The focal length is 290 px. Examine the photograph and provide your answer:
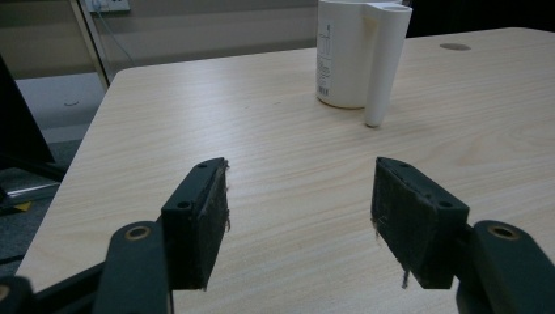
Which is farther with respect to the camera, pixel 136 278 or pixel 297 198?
pixel 297 198

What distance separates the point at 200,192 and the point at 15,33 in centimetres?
180.6

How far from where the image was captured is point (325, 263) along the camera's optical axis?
0.15 m

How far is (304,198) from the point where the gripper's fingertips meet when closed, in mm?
78

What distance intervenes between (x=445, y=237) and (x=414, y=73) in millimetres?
370

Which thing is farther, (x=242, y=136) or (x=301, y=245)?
(x=242, y=136)

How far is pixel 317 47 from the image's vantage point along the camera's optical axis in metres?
0.29

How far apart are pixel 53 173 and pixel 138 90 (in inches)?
35.63

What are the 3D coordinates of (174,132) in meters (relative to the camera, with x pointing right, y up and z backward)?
(-0.096, 0.023, -0.265)

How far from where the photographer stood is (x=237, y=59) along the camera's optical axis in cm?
45.7

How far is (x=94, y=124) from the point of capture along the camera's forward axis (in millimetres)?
283

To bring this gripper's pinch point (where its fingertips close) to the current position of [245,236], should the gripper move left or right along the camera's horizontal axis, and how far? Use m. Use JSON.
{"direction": "left", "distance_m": 0.028}

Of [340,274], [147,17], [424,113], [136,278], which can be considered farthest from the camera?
[147,17]

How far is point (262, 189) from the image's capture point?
0.648 ft

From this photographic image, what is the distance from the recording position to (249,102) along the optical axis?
316mm

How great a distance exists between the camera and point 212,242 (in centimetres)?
8.3

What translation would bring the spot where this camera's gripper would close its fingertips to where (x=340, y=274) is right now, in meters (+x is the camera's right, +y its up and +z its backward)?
(0.023, -0.052, -0.030)

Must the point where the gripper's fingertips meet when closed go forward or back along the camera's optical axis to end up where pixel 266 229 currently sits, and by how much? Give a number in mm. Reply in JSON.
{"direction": "forward", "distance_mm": 55}

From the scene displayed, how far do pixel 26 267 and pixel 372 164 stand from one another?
22.4 cm

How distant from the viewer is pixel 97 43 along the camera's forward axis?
1398 millimetres

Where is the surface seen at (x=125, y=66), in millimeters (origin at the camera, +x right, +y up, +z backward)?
(-812, 485, -1503)

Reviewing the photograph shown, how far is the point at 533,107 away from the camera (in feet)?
0.95

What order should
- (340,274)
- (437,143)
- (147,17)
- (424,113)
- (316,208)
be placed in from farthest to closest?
(147,17) → (424,113) → (437,143) → (316,208) → (340,274)

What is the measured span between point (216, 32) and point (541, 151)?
1557mm

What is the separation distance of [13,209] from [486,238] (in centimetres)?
143.4

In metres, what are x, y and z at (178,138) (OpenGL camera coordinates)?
(-0.090, 0.017, -0.257)
